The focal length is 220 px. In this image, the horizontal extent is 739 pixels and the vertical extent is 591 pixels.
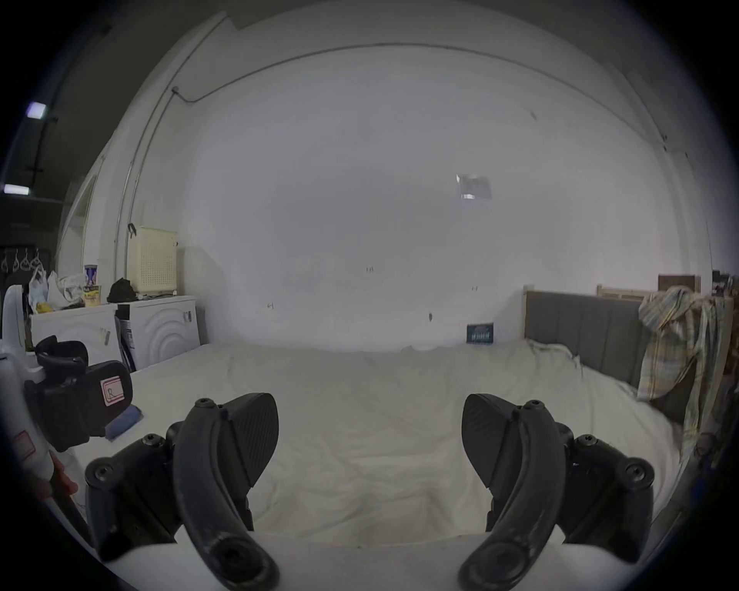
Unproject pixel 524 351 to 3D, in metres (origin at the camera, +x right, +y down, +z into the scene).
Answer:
(0.735, 0.263, 0.845)

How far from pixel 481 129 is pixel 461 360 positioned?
1498 mm

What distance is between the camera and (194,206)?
4.401 feet

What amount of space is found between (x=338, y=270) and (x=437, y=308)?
608 mm

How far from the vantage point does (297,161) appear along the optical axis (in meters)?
1.234

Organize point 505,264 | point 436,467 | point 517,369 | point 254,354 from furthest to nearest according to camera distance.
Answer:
point 505,264 > point 254,354 > point 517,369 > point 436,467

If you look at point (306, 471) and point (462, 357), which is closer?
point (306, 471)

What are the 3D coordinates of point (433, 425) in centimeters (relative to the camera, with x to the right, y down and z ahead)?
(16.1, 32.7, 47.2)

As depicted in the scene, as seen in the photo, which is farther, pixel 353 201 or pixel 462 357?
pixel 353 201

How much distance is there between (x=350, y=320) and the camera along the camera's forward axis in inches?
49.20

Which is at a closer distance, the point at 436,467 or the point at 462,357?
the point at 436,467

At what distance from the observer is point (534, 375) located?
23.74 inches

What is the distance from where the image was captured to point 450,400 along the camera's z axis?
1.910ft

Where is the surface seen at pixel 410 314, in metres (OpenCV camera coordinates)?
(0.235, 0.105, 1.219)

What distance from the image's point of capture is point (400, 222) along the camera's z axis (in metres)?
1.198

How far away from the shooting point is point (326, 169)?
1218 millimetres

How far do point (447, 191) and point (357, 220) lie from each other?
0.568m

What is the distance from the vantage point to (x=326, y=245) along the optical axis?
1.245 metres

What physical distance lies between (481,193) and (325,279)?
109.6cm

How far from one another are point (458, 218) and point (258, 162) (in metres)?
1.424

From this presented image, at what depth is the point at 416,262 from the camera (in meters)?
1.204

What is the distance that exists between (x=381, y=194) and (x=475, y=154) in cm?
70.8

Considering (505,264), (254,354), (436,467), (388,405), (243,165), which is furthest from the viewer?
(243,165)
